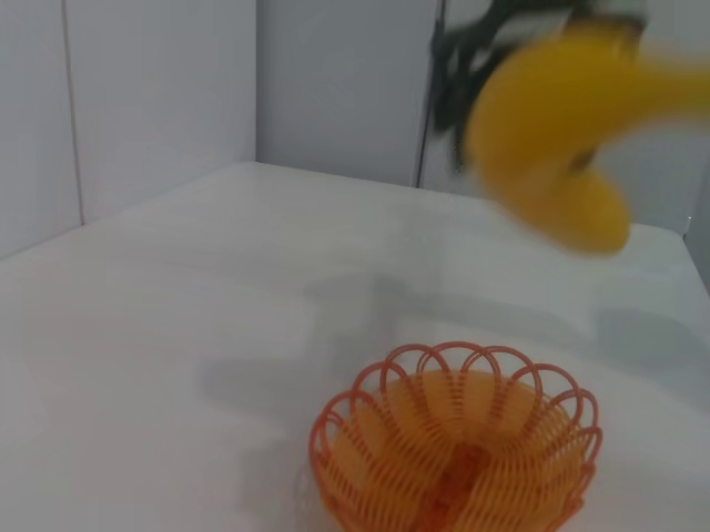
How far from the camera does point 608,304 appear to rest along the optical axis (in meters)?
0.576

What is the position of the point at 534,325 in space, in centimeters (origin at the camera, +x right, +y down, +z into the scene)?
(14.6, 4.4, 52.9)

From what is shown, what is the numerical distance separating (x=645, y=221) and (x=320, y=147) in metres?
0.431

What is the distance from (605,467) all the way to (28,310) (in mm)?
402

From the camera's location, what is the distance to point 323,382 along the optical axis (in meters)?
0.435

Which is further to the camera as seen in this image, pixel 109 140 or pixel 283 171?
pixel 283 171

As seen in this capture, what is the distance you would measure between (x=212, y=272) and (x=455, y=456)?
0.298 meters

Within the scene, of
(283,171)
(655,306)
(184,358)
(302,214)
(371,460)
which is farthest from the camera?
(283,171)

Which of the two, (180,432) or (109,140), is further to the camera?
(109,140)

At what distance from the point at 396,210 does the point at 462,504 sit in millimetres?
481

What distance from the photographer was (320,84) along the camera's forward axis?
90.9 centimetres

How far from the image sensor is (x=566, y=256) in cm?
67.0

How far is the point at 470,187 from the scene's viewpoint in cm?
89.1

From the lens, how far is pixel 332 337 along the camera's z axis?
0.491 meters

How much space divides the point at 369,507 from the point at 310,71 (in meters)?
0.697

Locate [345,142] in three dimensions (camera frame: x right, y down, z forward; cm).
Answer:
(-0.3, -17.4, 92.7)

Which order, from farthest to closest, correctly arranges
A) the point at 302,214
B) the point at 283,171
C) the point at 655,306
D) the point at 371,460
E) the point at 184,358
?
1. the point at 283,171
2. the point at 302,214
3. the point at 655,306
4. the point at 184,358
5. the point at 371,460

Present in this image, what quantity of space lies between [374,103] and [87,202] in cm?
40.5

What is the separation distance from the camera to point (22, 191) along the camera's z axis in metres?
0.577

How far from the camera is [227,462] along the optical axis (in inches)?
14.11

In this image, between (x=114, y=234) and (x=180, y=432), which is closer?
(x=180, y=432)

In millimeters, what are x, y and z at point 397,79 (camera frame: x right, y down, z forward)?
(65, -245, 875)

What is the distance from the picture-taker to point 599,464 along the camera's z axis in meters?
0.376
